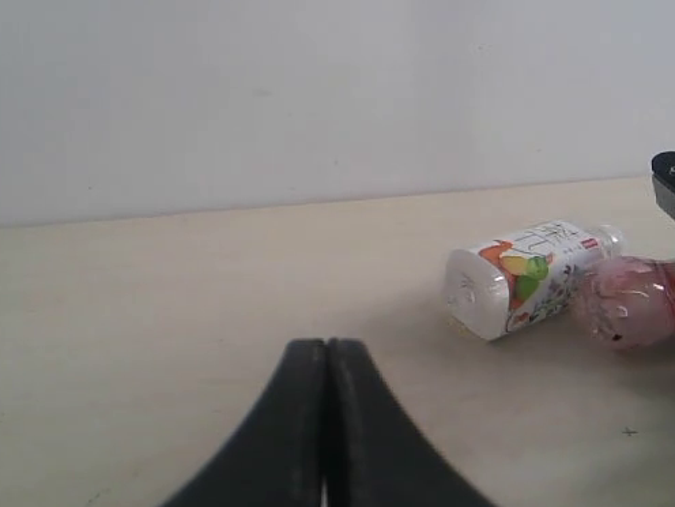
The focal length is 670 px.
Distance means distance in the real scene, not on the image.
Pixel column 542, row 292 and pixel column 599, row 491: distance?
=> 0.147 m.
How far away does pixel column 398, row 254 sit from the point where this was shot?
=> 0.618 m.
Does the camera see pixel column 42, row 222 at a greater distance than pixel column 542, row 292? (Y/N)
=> Y.
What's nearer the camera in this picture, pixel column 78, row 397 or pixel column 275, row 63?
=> Pixel column 78, row 397.
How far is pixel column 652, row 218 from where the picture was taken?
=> 0.706 m.
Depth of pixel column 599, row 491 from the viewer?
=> 0.370 m.
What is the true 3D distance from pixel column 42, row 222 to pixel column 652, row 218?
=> 0.620 m.
